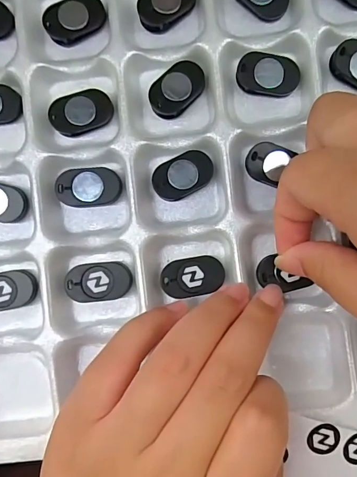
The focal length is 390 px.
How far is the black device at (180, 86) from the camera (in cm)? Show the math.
Edge pixels: (154, 112), (199, 66)
Real size ≈ 3.0 cm
Size in the image = √((199 - 154)² + (112 - 66)²) = 64 px
Distance from the camera = focal length · real size / size in the image = 390 · 3.0 / 64 = 18.3 cm
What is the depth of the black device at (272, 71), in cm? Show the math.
Edge pixels: (235, 74), (300, 74)
Real size ≈ 3.0 cm
Size in the image = 300 - 235 = 65 px
Distance from the camera = focal length · real size / size in the image = 390 · 3.0 / 65 = 18.0 cm
